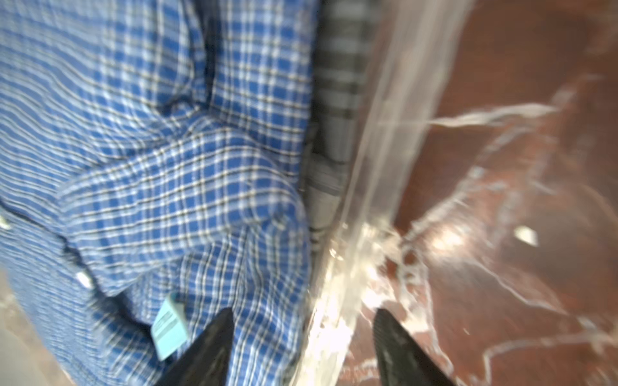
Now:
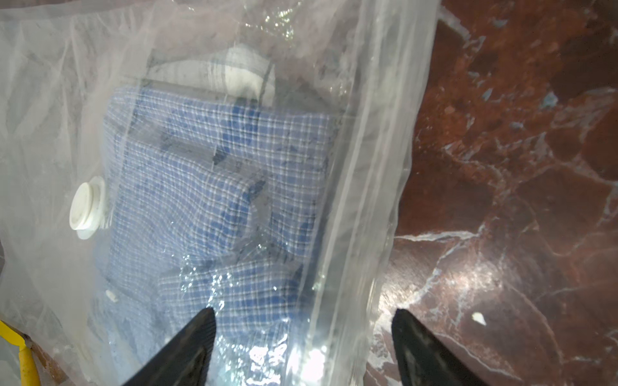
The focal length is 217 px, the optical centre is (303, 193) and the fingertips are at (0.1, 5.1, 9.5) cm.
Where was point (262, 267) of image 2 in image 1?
[213, 142]
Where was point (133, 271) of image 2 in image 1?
[23, 180]
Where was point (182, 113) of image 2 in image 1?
out of view
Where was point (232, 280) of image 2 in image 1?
[165, 172]
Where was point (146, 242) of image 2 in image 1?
[30, 126]
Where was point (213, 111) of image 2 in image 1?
out of view
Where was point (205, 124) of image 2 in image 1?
out of view
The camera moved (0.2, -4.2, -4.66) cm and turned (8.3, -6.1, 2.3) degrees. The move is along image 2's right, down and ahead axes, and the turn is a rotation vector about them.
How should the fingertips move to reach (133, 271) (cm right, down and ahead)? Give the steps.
In image 1: (23, 180)
Lens distortion: small
Without the rotation = (23, 180) rotated by (-8.3, 6.1, -2.3) degrees = (76, 221)
Disparity in x = 76 - 133 = -57 px
Pixels from centre = 76 - 303 = -227 px
Depth = (focal length × move right - pixels from centre × move ahead) / disparity = (217 × 0.2 - (-227) × (-4.66)) / (-57) = (43.4 - 1057.82) / (-57) = -1014.42 / (-57) = 17.8 cm
Right of the camera ≈ -14.0 cm
Down from the camera ≈ 6.0 cm
From the fingertips = (right, down, depth) - fingertips = (-14.0, 6.0, 17.8) - (0.1, 5.1, 9.5) = (-14.1, 0.9, 8.3) cm
Would closing now pinch that exact spot? no
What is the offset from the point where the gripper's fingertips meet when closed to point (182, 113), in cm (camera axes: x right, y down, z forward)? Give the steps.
In image 1: out of view, so can't triangulate
Depth by eye ≈ 13.5 cm
Right of the camera ≈ -7.5 cm
Down from the camera ≈ -4.7 cm
From the fingertips = (right, down, depth) - fingertips = (-7.5, -4.7, 13.5) - (0.1, 5.1, 9.5) = (-7.6, -9.8, 4.0) cm
Would closing now pinch that exact spot? no
